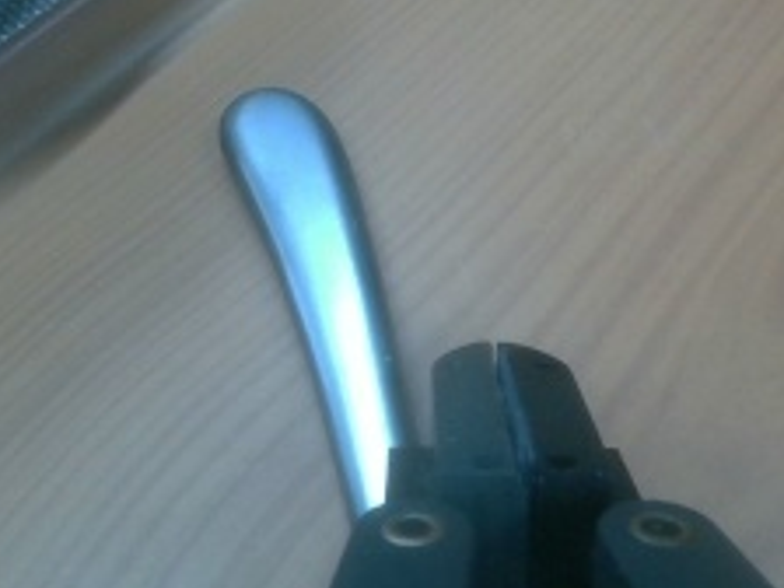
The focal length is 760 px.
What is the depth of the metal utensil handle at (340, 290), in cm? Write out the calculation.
Real span ≈ 1.4 cm
Edge pixels: (291, 308), (377, 278)
Apparent span = √((377 − 291)² + (308 − 278)²) = 91 px
Depth = focal length × real span / apparent span = 760 × 1.4 / 91 = 11.7 cm
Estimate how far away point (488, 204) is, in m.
0.129
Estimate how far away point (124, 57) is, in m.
0.134
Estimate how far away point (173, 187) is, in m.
0.126
